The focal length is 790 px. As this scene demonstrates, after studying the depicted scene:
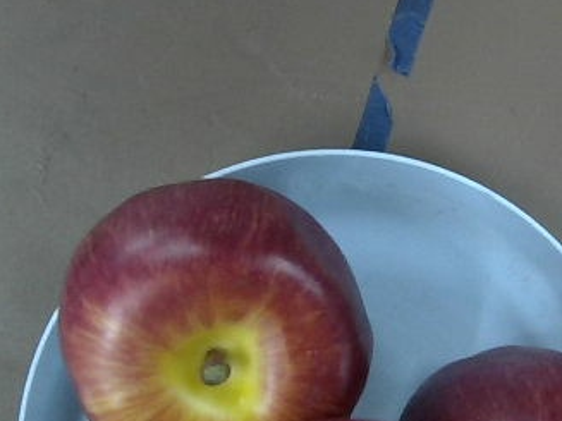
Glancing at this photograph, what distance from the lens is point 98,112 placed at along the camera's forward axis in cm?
24.1

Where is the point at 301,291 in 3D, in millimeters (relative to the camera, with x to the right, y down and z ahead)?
(5, 18, 175)

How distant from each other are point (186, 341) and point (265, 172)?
2.46 inches

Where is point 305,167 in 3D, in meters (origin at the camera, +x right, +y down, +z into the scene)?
(0.007, -0.012, 0.221)

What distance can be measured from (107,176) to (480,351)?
0.411ft

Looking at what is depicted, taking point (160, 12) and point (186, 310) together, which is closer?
point (186, 310)

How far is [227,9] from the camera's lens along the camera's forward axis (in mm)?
238

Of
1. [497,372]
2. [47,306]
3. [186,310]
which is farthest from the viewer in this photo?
[47,306]

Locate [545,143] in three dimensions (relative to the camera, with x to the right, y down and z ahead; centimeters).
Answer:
(8.1, -2.0, 23.9)

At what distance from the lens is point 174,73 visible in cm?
24.0

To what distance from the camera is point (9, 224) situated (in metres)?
0.24

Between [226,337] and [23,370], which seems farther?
[23,370]

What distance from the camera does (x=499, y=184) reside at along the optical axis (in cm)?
24.0

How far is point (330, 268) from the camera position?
0.18 m

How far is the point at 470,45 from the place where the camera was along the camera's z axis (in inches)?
9.35

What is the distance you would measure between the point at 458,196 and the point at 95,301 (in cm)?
10.4

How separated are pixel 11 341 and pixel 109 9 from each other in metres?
0.10

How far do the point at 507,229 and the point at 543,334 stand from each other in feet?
0.12

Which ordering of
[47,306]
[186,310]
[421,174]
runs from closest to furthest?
[186,310], [421,174], [47,306]

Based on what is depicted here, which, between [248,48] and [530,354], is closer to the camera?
[530,354]

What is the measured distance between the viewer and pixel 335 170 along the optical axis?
223 millimetres

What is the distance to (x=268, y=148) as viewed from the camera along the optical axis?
241mm

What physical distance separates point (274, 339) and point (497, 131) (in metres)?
0.11
